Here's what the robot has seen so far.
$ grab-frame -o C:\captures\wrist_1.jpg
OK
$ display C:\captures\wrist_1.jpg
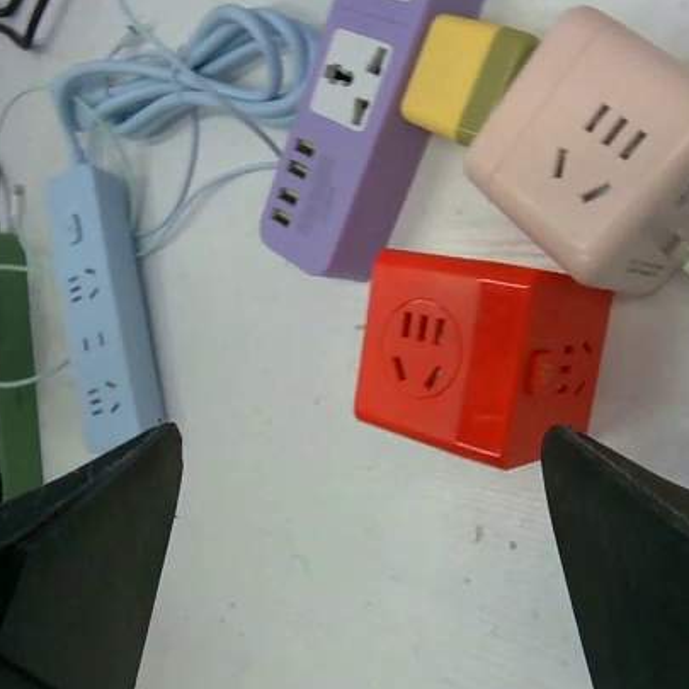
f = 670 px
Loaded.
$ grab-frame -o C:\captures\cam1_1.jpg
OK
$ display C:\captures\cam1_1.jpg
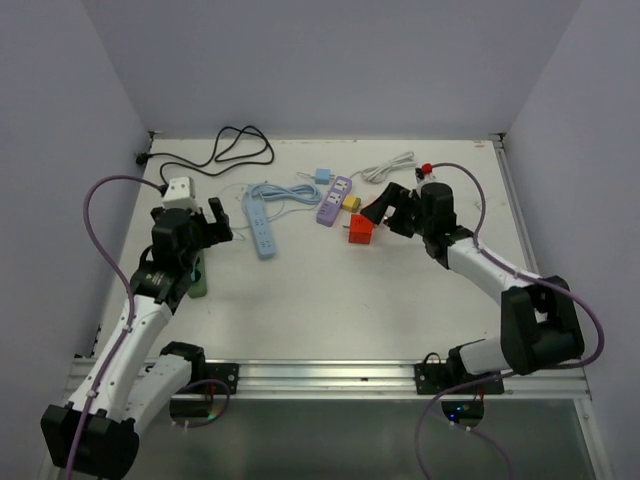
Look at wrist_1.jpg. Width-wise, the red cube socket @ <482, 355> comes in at 5.7 centimeters.
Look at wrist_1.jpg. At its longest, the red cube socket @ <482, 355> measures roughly 8.1 centimeters.
